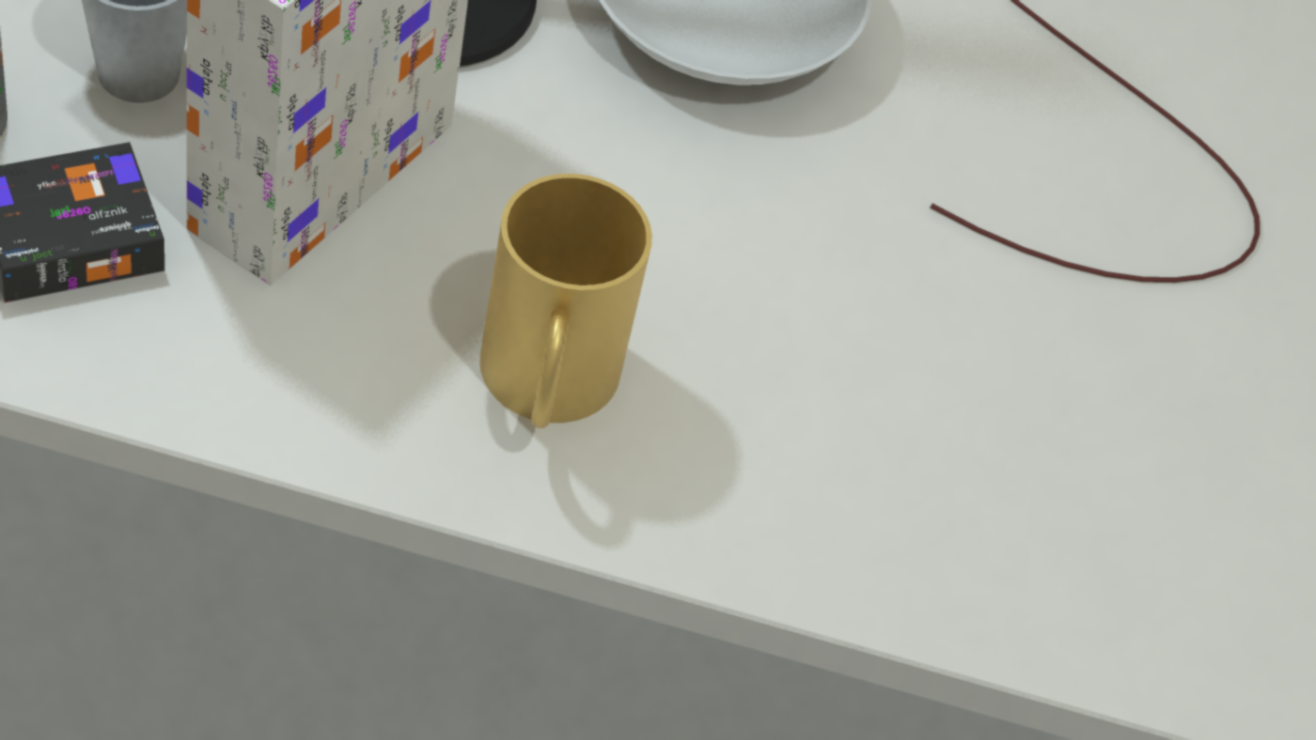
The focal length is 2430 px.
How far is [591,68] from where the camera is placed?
1475mm

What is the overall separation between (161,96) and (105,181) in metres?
0.097

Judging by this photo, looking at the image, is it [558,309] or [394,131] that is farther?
[394,131]

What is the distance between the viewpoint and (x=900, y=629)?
49.76 inches

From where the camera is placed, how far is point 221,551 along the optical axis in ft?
7.039

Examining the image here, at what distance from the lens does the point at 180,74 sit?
1420 mm

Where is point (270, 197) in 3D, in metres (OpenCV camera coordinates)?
(-0.204, -0.091, 1.280)

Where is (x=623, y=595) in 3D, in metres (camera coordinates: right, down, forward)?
(-0.018, 0.118, 1.266)

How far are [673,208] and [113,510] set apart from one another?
2.995ft

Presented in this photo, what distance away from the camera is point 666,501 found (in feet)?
4.232

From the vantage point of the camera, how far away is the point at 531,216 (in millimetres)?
1278

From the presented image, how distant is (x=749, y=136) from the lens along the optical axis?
4.791ft

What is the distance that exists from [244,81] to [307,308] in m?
0.154

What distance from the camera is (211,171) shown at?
4.260ft

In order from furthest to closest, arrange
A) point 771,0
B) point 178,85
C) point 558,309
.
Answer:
point 771,0, point 178,85, point 558,309

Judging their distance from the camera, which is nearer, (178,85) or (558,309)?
(558,309)

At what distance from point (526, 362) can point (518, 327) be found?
0.96 inches
